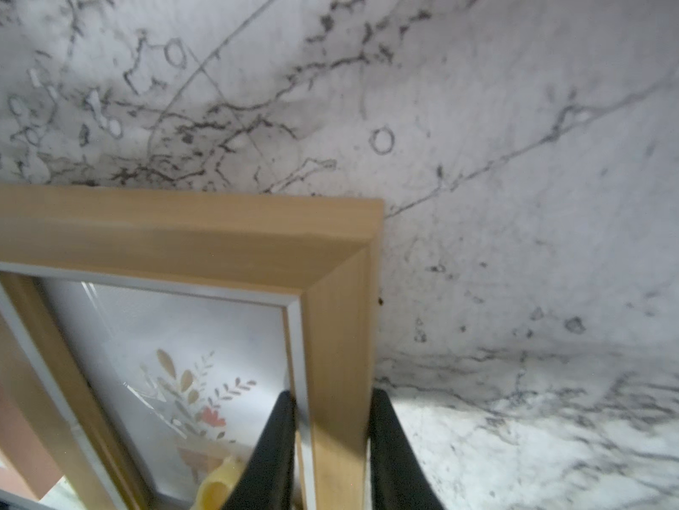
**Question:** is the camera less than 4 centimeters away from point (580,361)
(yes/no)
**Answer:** no

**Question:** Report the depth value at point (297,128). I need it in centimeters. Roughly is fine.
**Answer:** ~7 centimeters

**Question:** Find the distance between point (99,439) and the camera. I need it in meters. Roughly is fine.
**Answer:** ~0.12 meters

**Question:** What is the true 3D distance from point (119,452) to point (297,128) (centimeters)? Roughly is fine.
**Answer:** ~16 centimeters

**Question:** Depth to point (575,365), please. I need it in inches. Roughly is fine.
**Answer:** ~3 inches

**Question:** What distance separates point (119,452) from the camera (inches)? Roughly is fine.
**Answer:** ~5 inches

